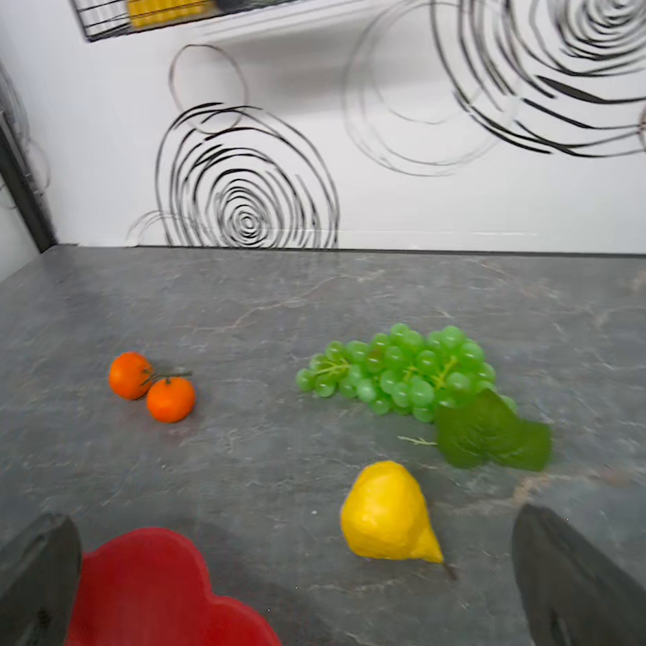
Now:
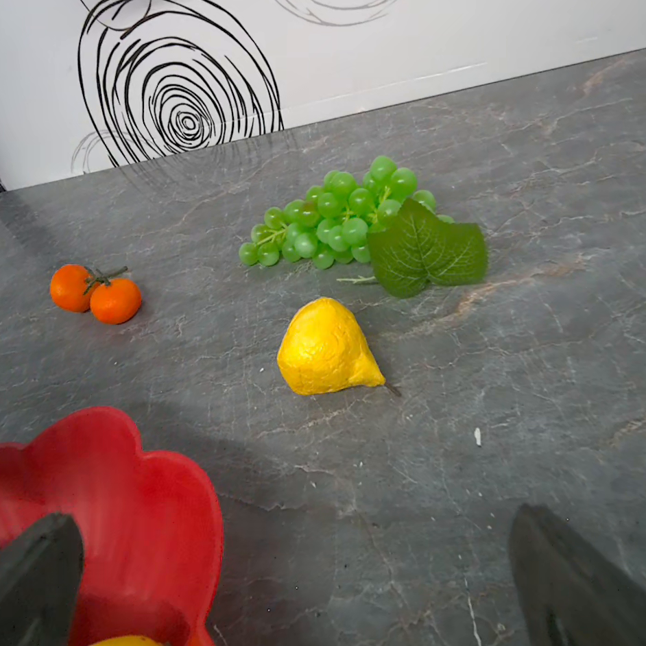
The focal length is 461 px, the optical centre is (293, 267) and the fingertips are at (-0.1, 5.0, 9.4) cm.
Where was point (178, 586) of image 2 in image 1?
out of view
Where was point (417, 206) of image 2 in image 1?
[490, 394]
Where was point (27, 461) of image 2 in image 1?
[87, 571]
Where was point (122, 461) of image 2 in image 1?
[187, 599]
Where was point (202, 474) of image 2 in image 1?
[273, 636]
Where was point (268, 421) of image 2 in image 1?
[320, 574]
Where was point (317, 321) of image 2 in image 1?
[388, 490]
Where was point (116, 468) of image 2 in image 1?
[179, 603]
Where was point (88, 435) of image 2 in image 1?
[152, 559]
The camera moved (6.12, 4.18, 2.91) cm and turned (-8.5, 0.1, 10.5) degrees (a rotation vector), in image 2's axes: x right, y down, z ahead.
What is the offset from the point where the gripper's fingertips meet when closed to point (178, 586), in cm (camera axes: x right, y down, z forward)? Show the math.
Same point in image 1: out of view, so can't triangulate
Estimated depth: about 22.1 cm
Right of the camera: about -5.5 cm
Down from the camera: about 14.3 cm
Offset = (right, down, depth) - fingertips = (-5.5, 14.3, 22.1) - (-0.1, 5.0, 9.4) = (-5.4, 9.3, 12.7) cm
If I closed now, would that point be between the fingertips? no
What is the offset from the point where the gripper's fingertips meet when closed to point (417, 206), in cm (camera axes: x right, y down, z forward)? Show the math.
Same point in image 1: (490, 394)
Lens distortion: small
With the camera's turn undone = (490, 394) rotated by (8.5, -0.1, -10.5) degrees = (498, 287)
Parallax in x = 498 - 417 = 81 px
Pixels from centre = 498 - 293 = 205 px
Depth = (focal length * move right - pixels from centre * move ahead) / parallax = (461 * 6.12 - 205 * 2.91) / 81 = (2821.32 - 596.55) / 81 = 2224.77 / 81 = 27.5 cm
Right of the camera: about 7.4 cm
Down from the camera: about -3.4 cm
Offset = (right, down, depth) - fingertips = (7.4, -3.4, 27.5) - (-0.1, 5.0, 9.4) = (7.5, -8.4, 18.1) cm
If I closed now, would that point be between the fingertips? no
